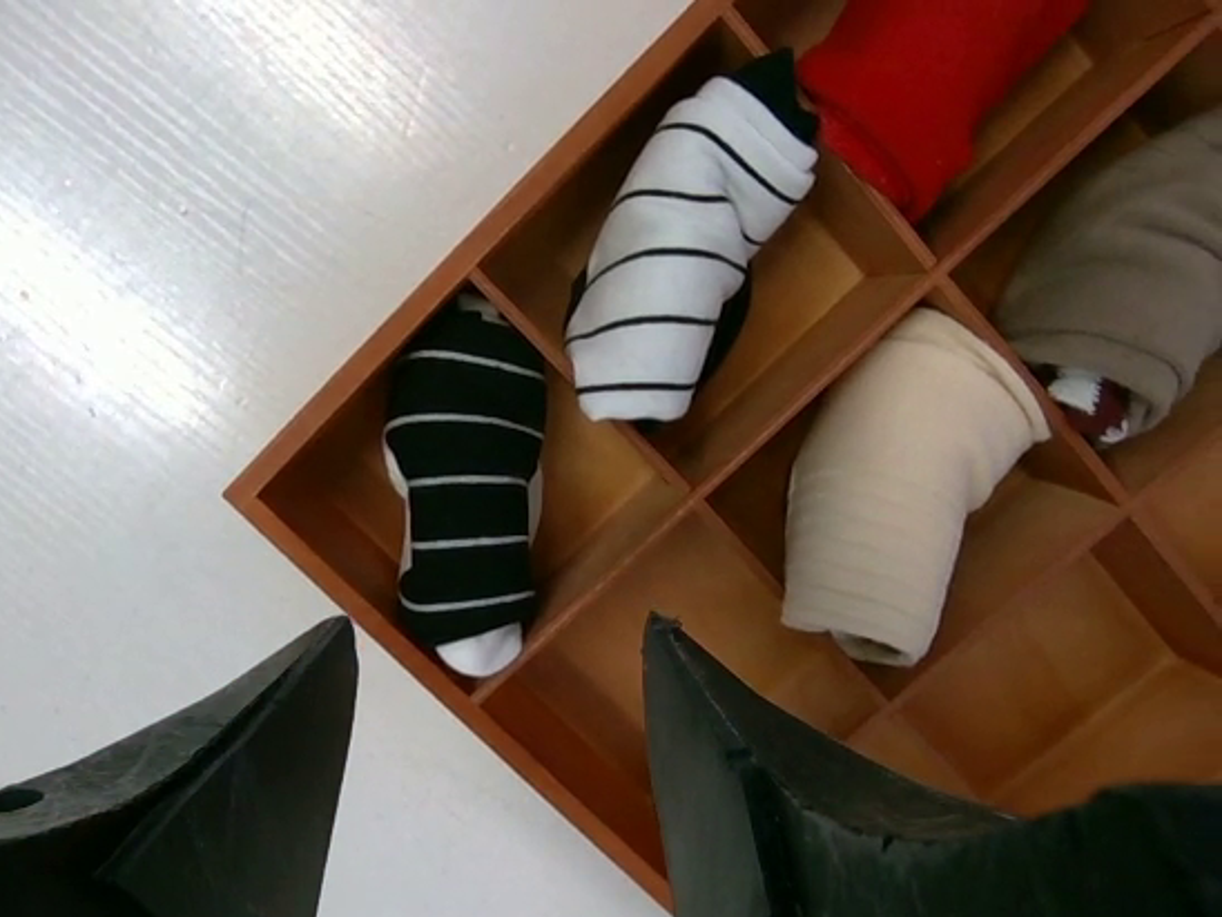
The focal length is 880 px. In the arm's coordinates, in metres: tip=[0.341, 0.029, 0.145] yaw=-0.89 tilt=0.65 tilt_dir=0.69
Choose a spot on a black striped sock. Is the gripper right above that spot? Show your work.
Black striped sock: at (460, 503)
Going straight down, the gripper lands at: (511, 527)
Offset right in the image ≈ -0.014 m
Offset up in the image ≈ 0.007 m
Image right, in the arm's axes = (cos(yaw), sin(yaw)) = (cos(-0.89), sin(-0.89)) = (0.629, -0.777)
Image up, in the arm's axes = (-sin(yaw), cos(yaw)) = (0.777, 0.629)
Move = offset right × image right + offset up × image up = -0.014 × (0.629, -0.777) + 0.007 × (0.777, 0.629) = (-0.003, 0.015) m
Goal = tip + move = (0.341, 0.029) + (-0.003, 0.015) = (0.338, 0.044) m
Distance to move = √((-0.003)² + 0.015²) = 0.015 m
Lined up (within 0.02 m)? 0.015 < 0.02, so yes
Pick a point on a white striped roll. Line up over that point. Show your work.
White striped roll: at (676, 248)
Going straight down, the gripper lands at: (511, 527)
Offset right in the image ≈ 0.040 m
Offset up in the image ≈ 0.070 m
Image right, in the arm's axes = (cos(yaw), sin(yaw)) = (cos(-0.89), sin(-0.89)) = (0.629, -0.777)
Image up, in the arm's axes = (-sin(yaw), cos(yaw)) = (0.777, 0.629)
Move = offset right × image right + offset up × image up = 0.040 × (0.629, -0.777) + 0.070 × (0.777, 0.629) = (0.080, 0.013) m
Goal = tip + move = (0.341, 0.029) + (0.080, 0.013) = (0.421, 0.042) m
Distance to move = √(0.080² + 0.013²) = 0.081 m
Lined up to begin with (within 0.02 m)? 0.081 ≥ 0.02, so no
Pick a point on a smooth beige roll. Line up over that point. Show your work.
Smooth beige roll: at (899, 478)
Going straight down, the gripper lands at: (511, 527)
Offset right in the image ≈ 0.098 m
Offset up in the image ≈ 0.015 m
Image right, in the arm's axes = (cos(yaw), sin(yaw)) = (cos(-0.89), sin(-0.89)) = (0.629, -0.777)
Image up, in the arm's axes = (-sin(yaw), cos(yaw)) = (0.777, 0.629)
Move = offset right × image right + offset up × image up = 0.098 × (0.629, -0.777) + 0.015 × (0.777, 0.629) = (0.073, -0.067) m
Goal = tip + move = (0.341, 0.029) + (0.073, -0.067) = (0.414, -0.038) m
Distance to move = √(0.073² + (-0.067)²) = 0.099 m
Lined up to begin with (within 0.02 m)? 0.099 ≥ 0.02, so no
